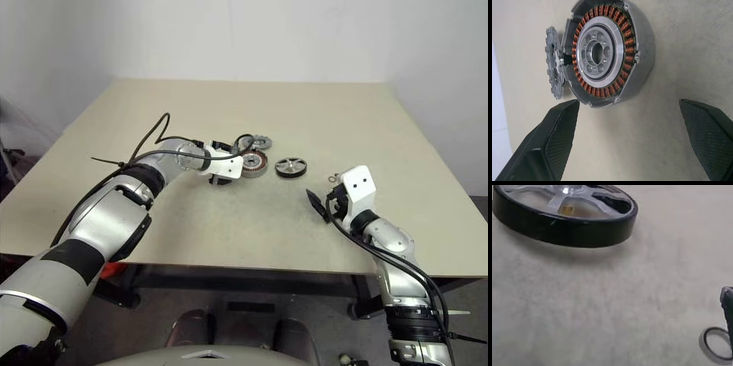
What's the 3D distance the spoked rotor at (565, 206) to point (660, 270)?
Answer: about 2.5 in
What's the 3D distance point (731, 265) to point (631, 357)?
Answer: about 3.9 in
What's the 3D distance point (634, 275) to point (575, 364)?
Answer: about 2.6 in
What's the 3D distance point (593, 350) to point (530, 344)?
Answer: about 1.1 in
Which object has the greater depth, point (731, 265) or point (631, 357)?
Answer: point (731, 265)
